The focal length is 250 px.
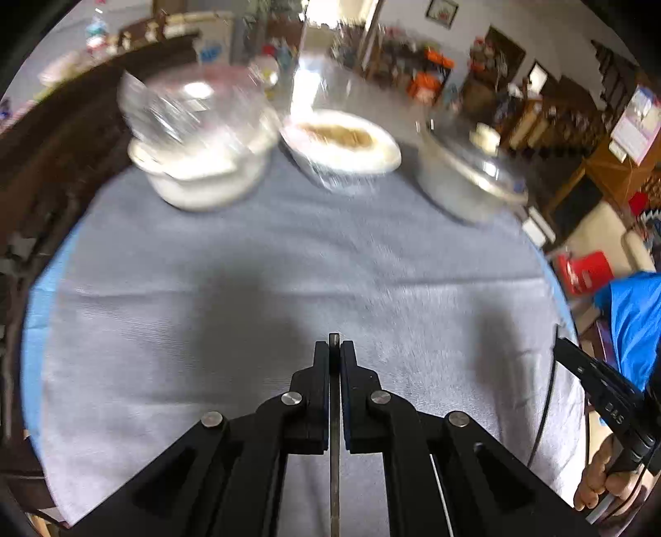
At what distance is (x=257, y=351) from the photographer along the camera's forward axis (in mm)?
215

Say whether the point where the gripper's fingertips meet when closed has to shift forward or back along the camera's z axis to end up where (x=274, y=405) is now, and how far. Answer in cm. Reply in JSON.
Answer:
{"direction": "back", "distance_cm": 6.0}

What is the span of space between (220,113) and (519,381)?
1.574ft

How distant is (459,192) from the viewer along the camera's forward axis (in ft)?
1.111

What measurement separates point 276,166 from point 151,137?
0.194m

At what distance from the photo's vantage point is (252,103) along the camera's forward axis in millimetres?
215

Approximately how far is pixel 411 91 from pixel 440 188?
3.876 m

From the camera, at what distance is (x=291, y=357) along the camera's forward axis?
0.719 ft

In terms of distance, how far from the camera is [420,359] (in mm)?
243

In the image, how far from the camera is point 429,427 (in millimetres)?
65

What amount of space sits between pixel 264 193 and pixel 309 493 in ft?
1.120

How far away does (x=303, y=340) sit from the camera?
0.752ft

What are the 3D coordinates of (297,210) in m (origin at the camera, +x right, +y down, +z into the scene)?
(-0.041, -0.092, 0.309)

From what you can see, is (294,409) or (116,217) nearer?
(294,409)

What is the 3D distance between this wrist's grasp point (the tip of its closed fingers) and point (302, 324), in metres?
0.110

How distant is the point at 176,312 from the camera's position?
0.698 ft

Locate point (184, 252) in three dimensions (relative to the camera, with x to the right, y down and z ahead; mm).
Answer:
(-160, -35, 246)

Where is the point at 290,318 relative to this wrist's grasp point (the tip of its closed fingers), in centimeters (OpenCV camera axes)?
(-3.7, -0.2, 10.7)

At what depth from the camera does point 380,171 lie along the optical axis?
361 millimetres

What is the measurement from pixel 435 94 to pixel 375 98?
1.274 metres

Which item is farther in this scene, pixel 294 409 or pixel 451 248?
pixel 451 248

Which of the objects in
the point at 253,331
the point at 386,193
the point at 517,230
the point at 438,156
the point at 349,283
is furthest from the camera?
the point at 517,230

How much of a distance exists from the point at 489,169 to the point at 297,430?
414 mm

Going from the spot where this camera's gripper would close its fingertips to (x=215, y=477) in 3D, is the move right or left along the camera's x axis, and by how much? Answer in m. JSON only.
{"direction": "left", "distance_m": 0.029}

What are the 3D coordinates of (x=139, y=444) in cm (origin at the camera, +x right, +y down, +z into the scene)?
(-16.8, 14.2, 14.1)

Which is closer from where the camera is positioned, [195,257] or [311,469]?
[311,469]

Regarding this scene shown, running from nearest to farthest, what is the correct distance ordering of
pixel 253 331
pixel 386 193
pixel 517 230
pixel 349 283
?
pixel 253 331, pixel 349 283, pixel 386 193, pixel 517 230
